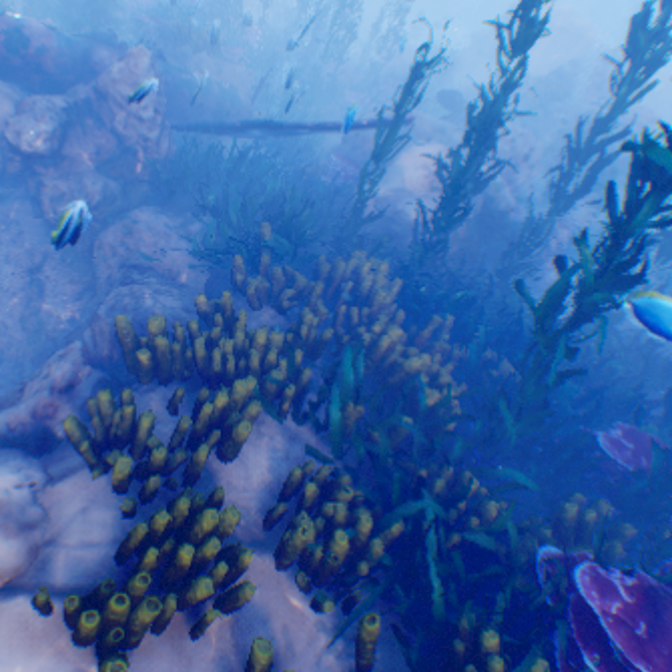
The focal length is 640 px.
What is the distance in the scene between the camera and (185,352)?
6.81m

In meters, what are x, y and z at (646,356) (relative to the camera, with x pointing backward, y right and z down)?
(-11.38, 4.84, 0.23)

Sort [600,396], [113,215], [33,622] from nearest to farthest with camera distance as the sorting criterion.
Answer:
[33,622] → [600,396] → [113,215]

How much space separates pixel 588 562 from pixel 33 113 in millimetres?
10157

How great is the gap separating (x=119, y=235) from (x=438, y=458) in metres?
6.28

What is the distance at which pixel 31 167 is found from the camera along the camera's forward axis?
1092 cm

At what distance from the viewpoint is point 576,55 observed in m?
31.9

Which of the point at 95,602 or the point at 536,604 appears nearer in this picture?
the point at 95,602

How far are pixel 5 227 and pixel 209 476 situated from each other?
8434 mm

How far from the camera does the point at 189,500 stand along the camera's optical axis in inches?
203

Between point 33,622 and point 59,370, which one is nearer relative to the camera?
point 33,622

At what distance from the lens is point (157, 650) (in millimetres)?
4702

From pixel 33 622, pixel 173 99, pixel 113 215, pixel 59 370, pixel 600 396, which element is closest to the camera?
pixel 33 622

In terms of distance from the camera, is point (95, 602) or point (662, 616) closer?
point (95, 602)

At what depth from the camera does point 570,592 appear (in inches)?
223

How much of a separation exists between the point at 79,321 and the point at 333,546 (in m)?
6.06

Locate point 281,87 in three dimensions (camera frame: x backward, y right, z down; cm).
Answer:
(-2062, -185, -830)

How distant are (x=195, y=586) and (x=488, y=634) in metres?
2.18

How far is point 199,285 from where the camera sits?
9.80m

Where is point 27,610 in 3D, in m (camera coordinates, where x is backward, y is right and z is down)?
(-4.48, -2.22, 1.95)

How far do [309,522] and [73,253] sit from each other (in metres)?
7.87

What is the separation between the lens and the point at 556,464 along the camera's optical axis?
8.19m

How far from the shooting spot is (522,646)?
5390mm
